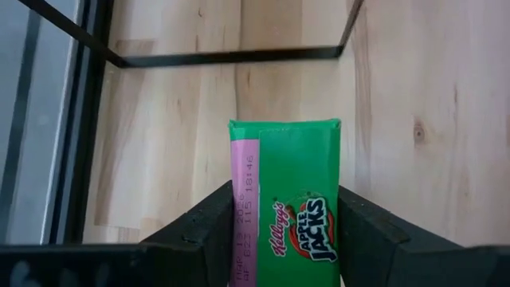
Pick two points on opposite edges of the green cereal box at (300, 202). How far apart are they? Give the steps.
Actual size ≈ 3.4 cm
Opposite edges: (234, 202), (337, 202)
Apparent size = 337 - 234 = 103 px
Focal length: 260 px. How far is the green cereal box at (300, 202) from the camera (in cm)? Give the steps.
Depth = focal length * actual size / apparent size = 260 * 3.4 / 103 = 8.6 cm
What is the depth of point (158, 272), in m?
0.04
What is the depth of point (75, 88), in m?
0.23
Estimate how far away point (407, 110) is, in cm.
20.2
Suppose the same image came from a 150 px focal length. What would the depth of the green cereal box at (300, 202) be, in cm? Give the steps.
Depth = focal length * actual size / apparent size = 150 * 3.4 / 103 = 5.0 cm
